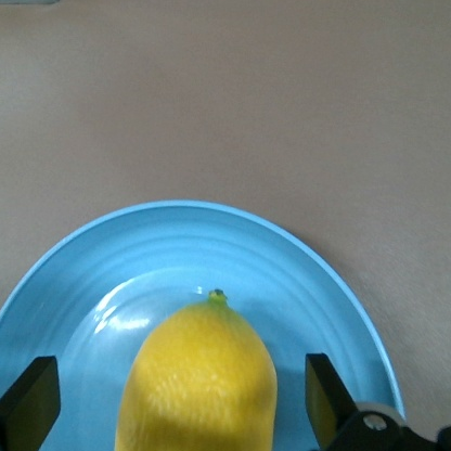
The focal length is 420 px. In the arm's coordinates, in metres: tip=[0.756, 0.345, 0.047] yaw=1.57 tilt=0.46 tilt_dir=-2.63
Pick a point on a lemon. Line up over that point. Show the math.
Lemon: at (196, 385)
Where the gripper would land: (183, 361)
Offset right in the picture ~ 0.010 m
Offset up in the picture ~ -0.006 m
Picture right, in the arm's axes = (cos(yaw), sin(yaw)) = (cos(1.57), sin(1.57)) = (0.001, 1.000)
Picture up, in the arm's axes = (-sin(yaw), cos(yaw)) = (-1.000, 0.001)
Move = offset right * picture right + offset up * picture up = 0.010 * (0.001, 1.000) + (-0.006) * (-1.000, 0.001) = (0.006, 0.010) m
New position = tip + move = (0.756, 0.345) + (0.006, 0.010) = (0.762, 0.355) m
Length of the move = sqrt(0.006**2 + 0.010**2) = 0.012 m
Lined up before the move (within 0.02 m)? 0.012 < 0.02, so yes
